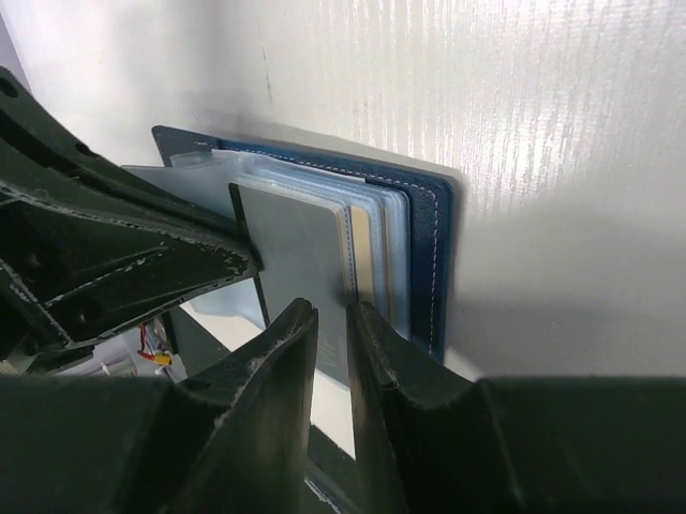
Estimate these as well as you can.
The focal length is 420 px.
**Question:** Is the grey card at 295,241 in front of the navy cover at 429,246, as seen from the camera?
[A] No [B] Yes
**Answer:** [A]

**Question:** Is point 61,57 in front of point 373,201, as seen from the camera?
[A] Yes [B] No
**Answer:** [B]

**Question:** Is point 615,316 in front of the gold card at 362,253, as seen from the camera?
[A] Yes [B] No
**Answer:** [A]

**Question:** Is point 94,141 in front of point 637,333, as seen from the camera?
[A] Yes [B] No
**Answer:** [B]

